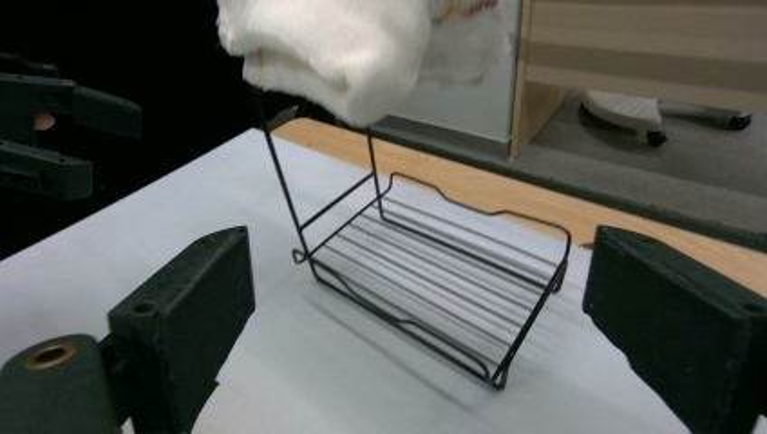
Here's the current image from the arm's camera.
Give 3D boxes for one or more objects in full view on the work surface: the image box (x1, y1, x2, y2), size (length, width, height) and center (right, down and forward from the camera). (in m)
black wire rack: [255, 89, 572, 389]; [0.303, 0.172, 0.032]; [0.020, 0.020, 0.396] m

